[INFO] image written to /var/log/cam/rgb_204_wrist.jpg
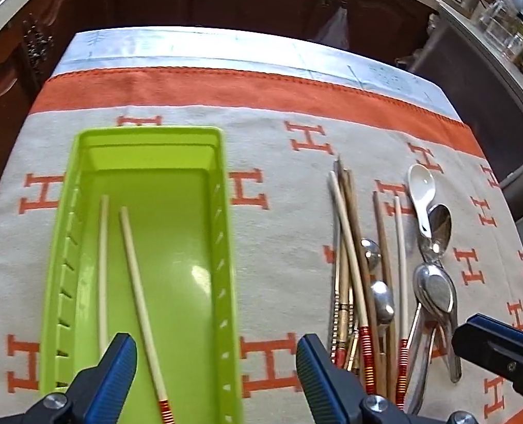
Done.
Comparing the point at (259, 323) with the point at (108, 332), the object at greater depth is the point at (259, 323).
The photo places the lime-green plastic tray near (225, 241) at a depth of 209 millimetres.
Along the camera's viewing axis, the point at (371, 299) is 243 millimetres out.
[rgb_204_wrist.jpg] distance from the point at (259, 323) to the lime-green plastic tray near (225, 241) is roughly 69 millimetres
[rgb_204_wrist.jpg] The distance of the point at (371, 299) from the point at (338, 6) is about 964 millimetres.
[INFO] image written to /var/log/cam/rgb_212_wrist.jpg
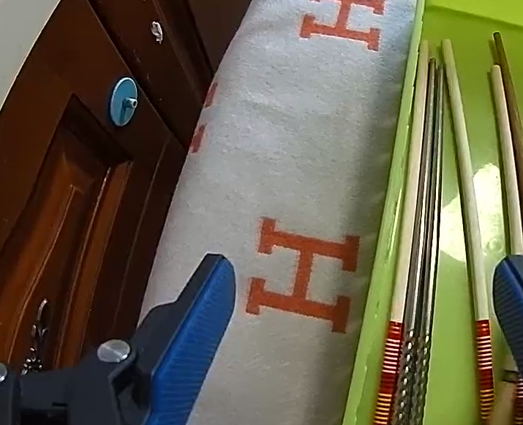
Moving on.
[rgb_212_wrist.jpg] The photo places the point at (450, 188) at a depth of 203 millimetres.
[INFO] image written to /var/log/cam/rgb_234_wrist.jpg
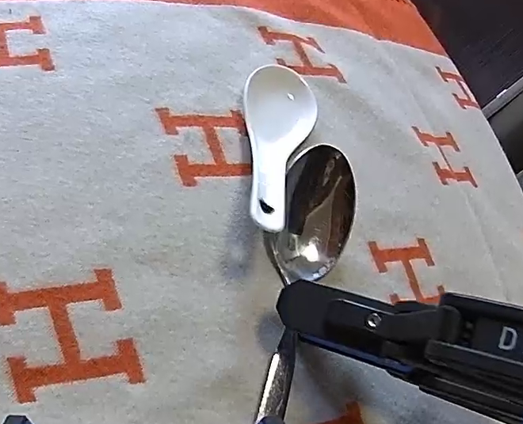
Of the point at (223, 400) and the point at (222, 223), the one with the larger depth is the point at (222, 223).
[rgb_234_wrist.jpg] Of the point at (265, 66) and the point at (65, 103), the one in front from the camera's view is the point at (65, 103).
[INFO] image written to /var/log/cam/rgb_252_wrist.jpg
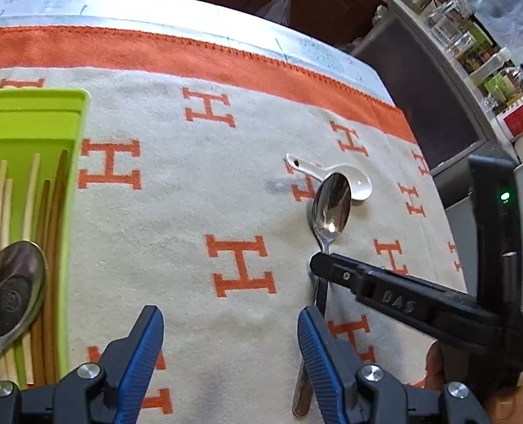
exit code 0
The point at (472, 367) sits 122 millimetres from the camera.
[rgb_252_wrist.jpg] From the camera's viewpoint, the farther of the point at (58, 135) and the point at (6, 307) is the point at (58, 135).
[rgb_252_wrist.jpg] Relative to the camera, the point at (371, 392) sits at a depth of 70 millimetres.
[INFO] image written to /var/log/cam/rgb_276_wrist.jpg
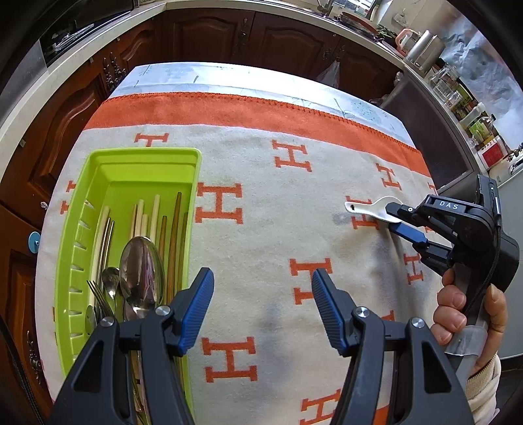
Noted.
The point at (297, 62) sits 665 millimetres from the camera.
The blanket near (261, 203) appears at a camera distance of 207 millimetres.
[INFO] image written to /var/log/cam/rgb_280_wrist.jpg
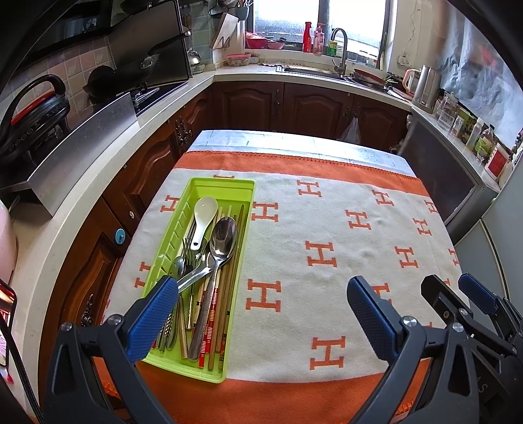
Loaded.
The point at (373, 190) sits 403 millimetres from the camera.
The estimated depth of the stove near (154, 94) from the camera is 580 millimetres.
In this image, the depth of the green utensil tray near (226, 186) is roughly 349 millimetres.
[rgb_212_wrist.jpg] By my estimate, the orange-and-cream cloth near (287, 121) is 227 millimetres from the camera.
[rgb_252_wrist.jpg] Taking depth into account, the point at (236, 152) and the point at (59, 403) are 233 millimetres apart.
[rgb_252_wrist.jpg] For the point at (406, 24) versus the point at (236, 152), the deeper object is the point at (406, 24).
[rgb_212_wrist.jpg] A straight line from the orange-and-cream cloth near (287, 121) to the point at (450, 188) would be 89 millimetres long.
